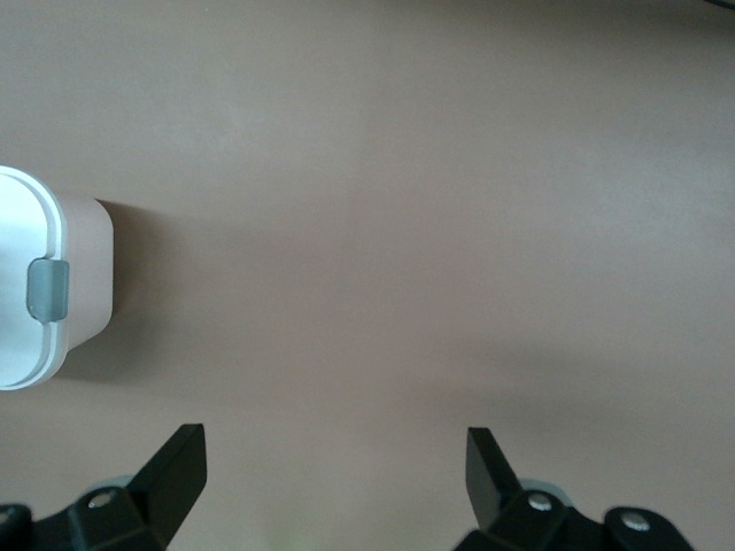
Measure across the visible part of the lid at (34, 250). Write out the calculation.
Actual span ≈ 22.0 cm
Edges: (34, 178), (34, 382)
Span in the image = 382 - 178 = 204 px
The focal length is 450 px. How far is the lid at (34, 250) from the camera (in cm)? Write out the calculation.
Distance = focal length · actual span / span in the image = 450 · 22.0 / 204 = 48.5 cm
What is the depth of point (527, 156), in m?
0.575
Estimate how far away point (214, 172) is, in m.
0.586
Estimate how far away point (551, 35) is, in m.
0.553
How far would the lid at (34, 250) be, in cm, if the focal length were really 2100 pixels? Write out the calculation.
Distance = focal length · actual span / span in the image = 2100 · 22.0 / 204 = 226.5 cm
